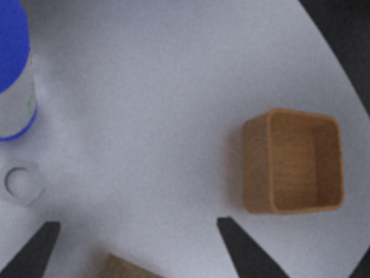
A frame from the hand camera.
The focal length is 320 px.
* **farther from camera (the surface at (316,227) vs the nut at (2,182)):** The surface at (316,227).
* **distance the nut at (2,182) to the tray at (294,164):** 26 centimeters.
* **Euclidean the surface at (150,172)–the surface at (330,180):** 18 centimeters.
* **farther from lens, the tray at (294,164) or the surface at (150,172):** The tray at (294,164).
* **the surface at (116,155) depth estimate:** 25 centimeters.
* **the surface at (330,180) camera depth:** 30 centimeters.
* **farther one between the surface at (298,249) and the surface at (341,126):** The surface at (341,126).
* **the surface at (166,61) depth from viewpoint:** 28 centimeters.
